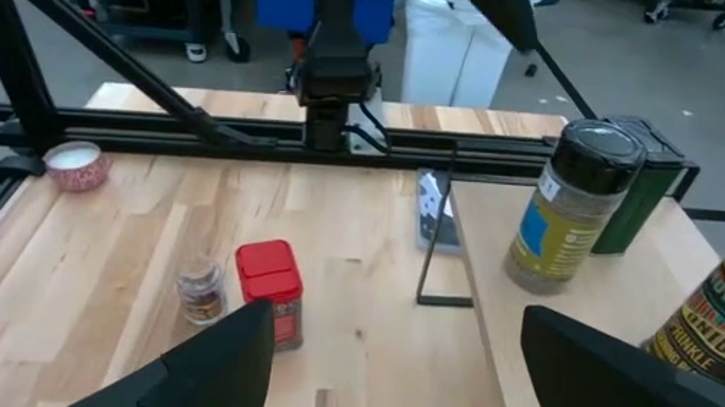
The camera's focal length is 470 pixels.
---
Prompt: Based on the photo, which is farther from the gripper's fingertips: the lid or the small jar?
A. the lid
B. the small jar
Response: B.

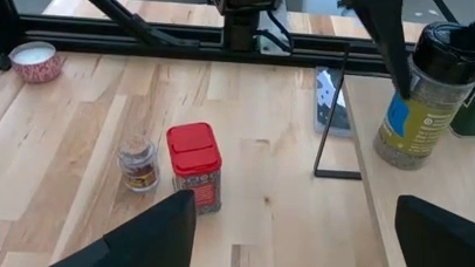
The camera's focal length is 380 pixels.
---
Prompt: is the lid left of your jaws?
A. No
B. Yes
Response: B.

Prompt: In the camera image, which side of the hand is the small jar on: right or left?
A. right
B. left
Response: B.

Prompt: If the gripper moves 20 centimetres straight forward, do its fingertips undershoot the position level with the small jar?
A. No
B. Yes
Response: B.

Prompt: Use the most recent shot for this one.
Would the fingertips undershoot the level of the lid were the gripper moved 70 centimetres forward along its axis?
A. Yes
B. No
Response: B.

